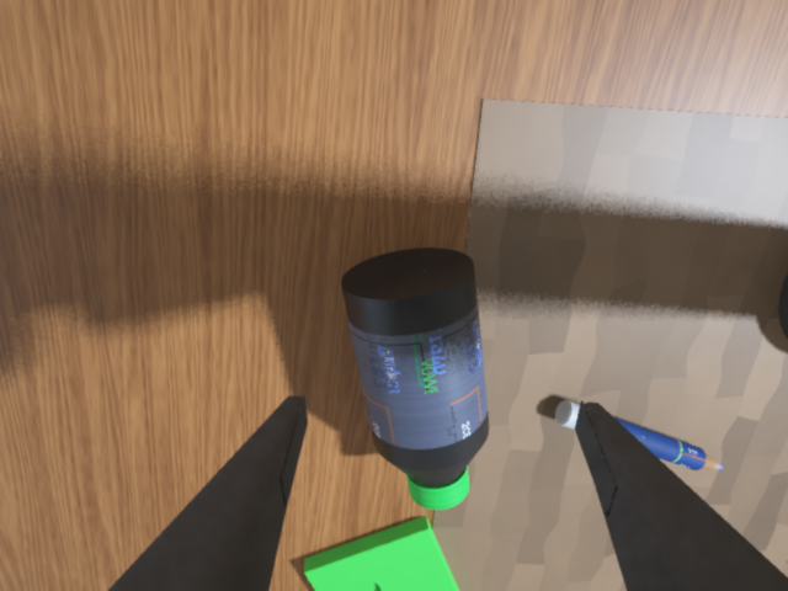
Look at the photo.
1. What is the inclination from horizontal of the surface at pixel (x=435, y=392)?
4°.
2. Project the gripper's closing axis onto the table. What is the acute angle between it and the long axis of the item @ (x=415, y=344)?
81°.
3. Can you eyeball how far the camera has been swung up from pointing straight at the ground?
24°.
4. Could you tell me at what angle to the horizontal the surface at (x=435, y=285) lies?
89°.
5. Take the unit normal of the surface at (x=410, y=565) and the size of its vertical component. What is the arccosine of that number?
0°.
